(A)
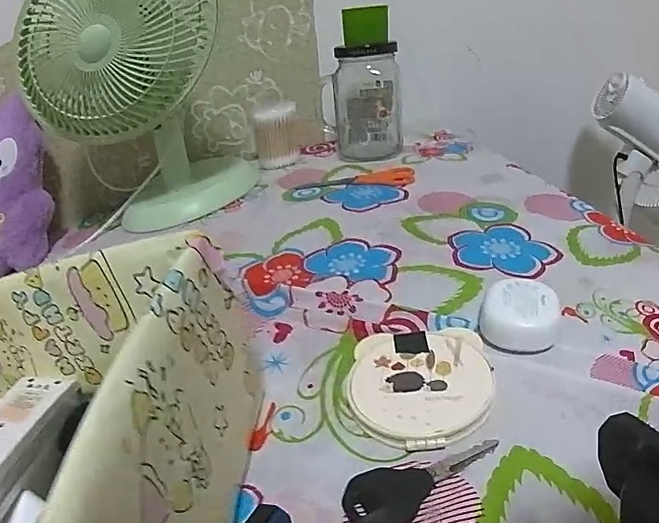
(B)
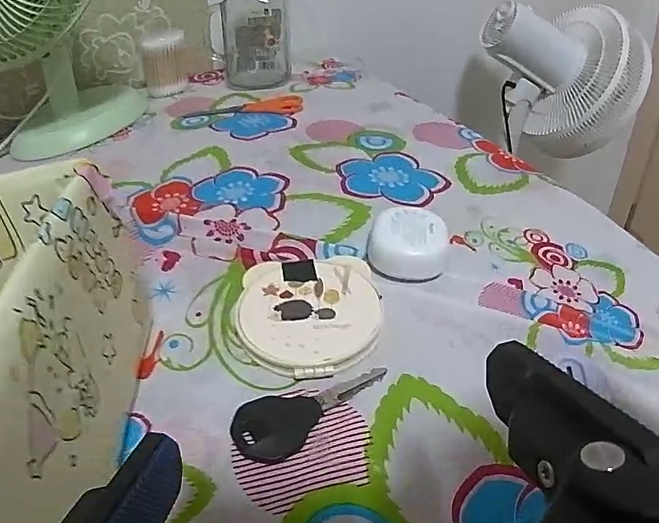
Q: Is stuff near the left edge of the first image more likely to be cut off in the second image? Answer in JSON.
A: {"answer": "yes"}
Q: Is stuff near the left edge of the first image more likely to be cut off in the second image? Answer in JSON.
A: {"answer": "yes"}
